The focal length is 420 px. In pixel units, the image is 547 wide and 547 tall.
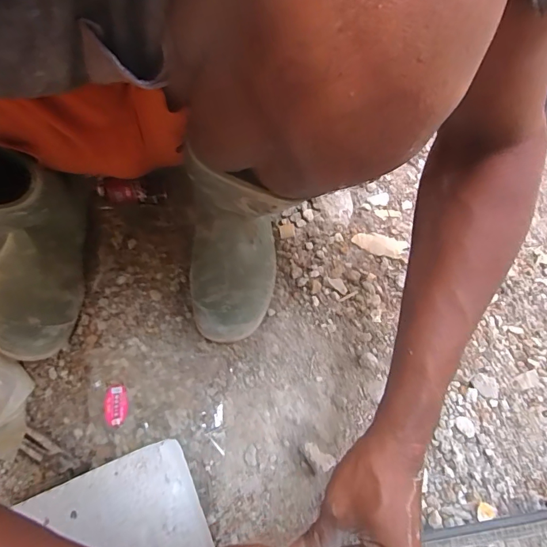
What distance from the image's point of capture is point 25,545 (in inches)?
8.09

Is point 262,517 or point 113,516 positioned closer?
point 113,516

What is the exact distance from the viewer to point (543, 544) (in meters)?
0.431

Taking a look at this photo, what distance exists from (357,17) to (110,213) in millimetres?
512

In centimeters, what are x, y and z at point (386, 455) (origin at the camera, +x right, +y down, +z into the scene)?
(8.2, 13.1, 30.1)

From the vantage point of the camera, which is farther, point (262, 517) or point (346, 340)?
point (346, 340)

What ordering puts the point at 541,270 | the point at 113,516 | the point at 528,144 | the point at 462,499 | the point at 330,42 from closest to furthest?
the point at 330,42, the point at 528,144, the point at 113,516, the point at 462,499, the point at 541,270

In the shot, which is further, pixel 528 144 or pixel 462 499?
pixel 462 499

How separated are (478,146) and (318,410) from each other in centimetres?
33.7

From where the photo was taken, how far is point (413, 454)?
298mm

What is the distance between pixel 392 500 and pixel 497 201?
217 millimetres

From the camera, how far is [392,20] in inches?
4.81

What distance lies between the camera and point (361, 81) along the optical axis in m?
0.134

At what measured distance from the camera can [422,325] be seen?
0.309 metres

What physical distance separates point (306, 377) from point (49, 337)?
0.995 ft

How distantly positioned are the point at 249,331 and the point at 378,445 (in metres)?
0.236

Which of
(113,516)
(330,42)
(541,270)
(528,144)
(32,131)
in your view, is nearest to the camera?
(330,42)

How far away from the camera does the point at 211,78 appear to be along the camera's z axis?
18.8cm

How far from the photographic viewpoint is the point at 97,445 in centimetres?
48.2

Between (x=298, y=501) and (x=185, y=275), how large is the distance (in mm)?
305

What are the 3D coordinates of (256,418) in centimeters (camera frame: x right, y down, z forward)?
(-2.0, 17.0, 48.9)

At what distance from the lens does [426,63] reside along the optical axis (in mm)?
130

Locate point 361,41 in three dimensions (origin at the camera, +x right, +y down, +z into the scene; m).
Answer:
(0.026, -0.070, 0.126)
